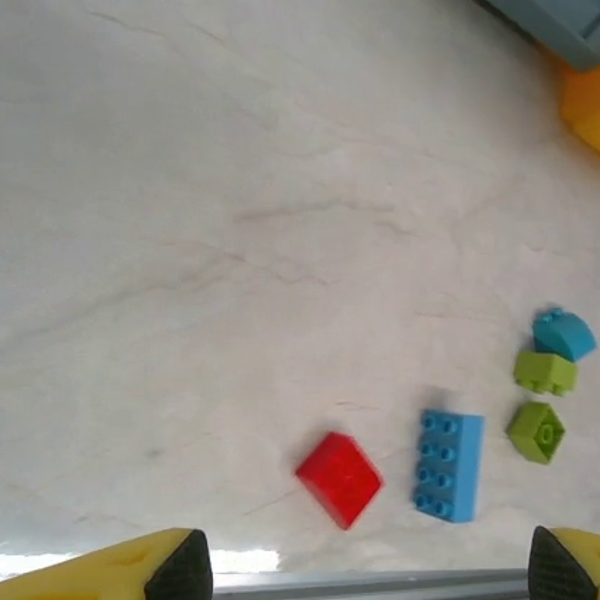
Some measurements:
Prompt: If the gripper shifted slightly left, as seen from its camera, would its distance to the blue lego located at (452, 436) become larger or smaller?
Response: larger

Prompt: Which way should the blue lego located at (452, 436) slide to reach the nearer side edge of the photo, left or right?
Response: right

